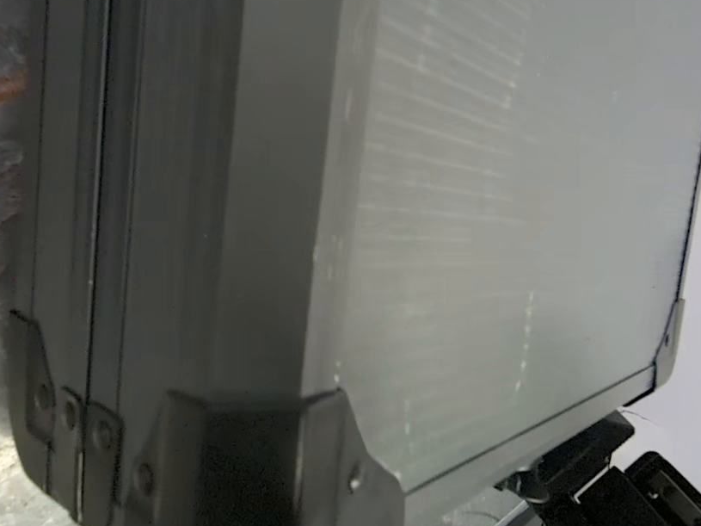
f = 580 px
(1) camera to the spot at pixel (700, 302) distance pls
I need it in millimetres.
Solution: 664 millimetres
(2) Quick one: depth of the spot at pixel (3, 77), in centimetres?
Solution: 13.8 centimetres
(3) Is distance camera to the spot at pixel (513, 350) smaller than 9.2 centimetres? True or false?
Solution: False
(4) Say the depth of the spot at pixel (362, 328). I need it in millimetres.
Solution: 115 millimetres
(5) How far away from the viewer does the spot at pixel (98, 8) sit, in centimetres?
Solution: 10.7 centimetres
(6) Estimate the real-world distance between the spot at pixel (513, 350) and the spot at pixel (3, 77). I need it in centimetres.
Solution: 15.8 centimetres
